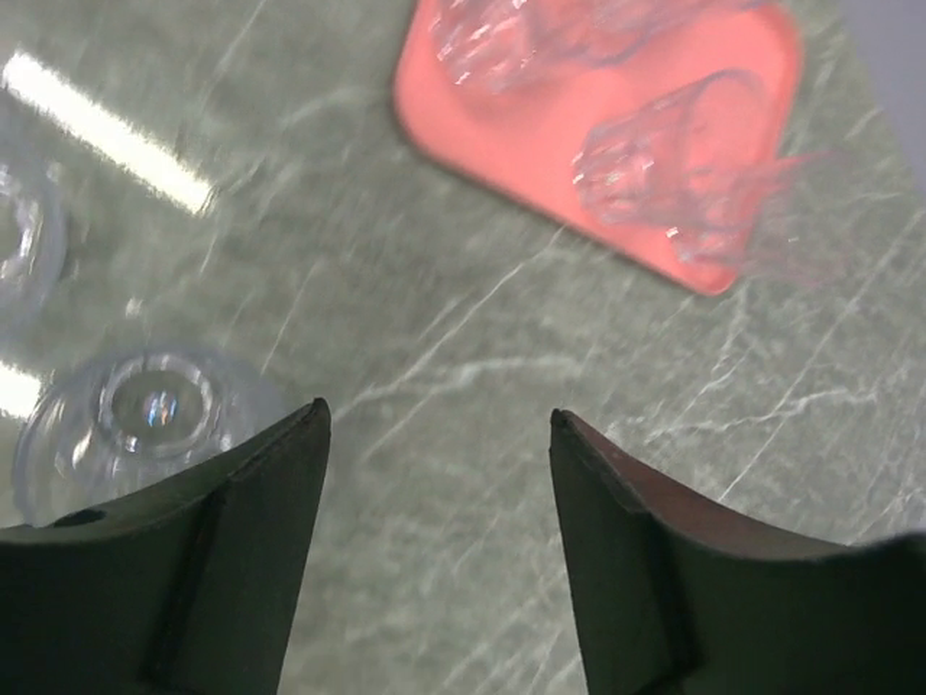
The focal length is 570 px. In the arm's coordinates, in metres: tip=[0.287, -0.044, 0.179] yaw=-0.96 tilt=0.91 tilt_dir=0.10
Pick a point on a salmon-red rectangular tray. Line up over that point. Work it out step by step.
Salmon-red rectangular tray: pixel (515, 144)
Spot straight below the gripper: (279, 352)
Error right in the picture ≈ 0.138 m
Error up in the picture ≈ 0.118 m
Picture right, in the arm's axes = (cos(yaw), sin(yaw)) = (cos(-0.96), sin(-0.96)) = (0.574, -0.819)
Picture up, in the arm's axes = (-sin(yaw), cos(yaw)) = (0.819, 0.574)
Move = error right × picture right + error up × picture up = 0.138 × (0.574, -0.819) + 0.118 × (0.819, 0.574) = (0.176, -0.045) m
Goal = tip + move = (0.287, -0.044) + (0.176, -0.045) = (0.463, -0.089) m
Distance to move = √(0.176² + (-0.045)²) = 0.182 m
Lined up already (within 0.02 m)? 0.182 ≥ 0.02, so no
